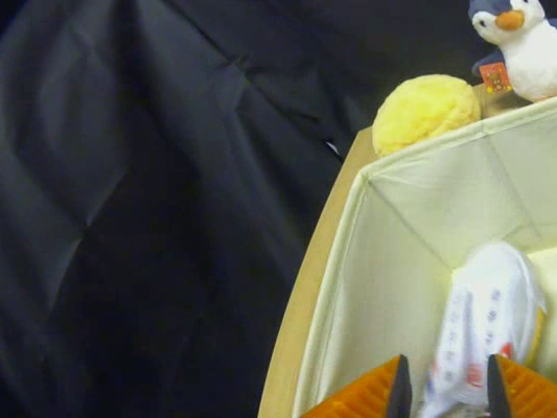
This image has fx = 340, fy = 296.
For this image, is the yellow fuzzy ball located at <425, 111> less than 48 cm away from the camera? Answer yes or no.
yes
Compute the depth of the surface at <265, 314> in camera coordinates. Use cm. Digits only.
91.7
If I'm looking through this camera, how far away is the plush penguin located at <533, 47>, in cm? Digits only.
29.4
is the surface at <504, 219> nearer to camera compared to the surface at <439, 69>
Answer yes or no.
yes
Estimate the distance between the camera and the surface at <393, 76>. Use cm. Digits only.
72.2
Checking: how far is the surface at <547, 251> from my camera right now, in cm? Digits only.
21.6
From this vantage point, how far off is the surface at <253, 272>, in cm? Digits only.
91.6
